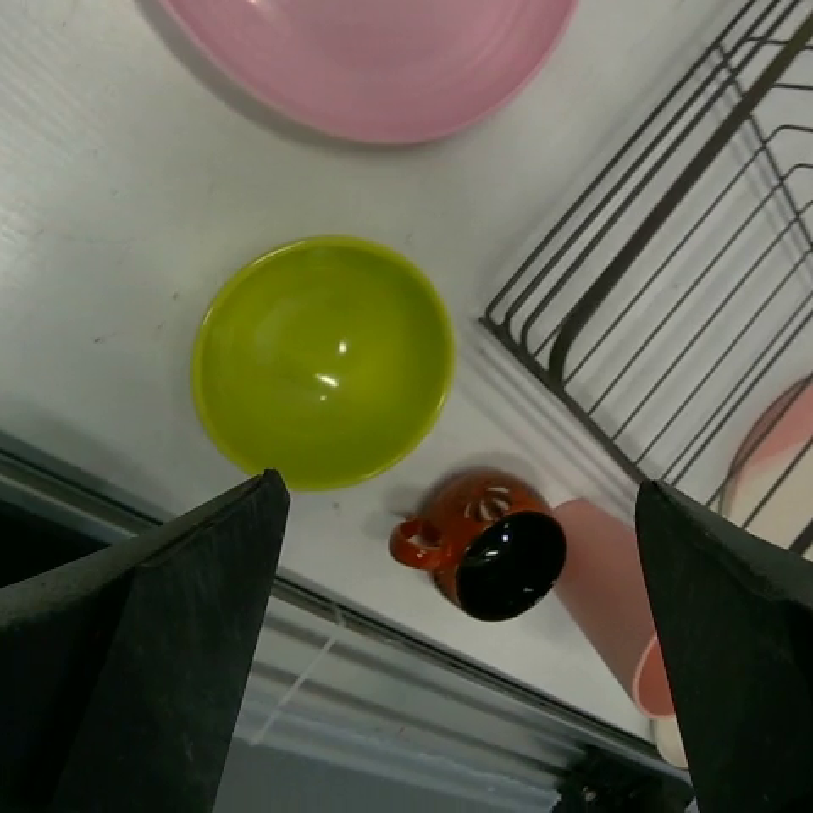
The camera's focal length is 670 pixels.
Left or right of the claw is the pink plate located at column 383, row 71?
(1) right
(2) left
2
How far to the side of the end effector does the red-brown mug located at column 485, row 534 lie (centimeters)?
0.5 centimeters to the right
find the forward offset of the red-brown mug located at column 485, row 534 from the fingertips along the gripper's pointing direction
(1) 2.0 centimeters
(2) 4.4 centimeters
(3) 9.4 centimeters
3
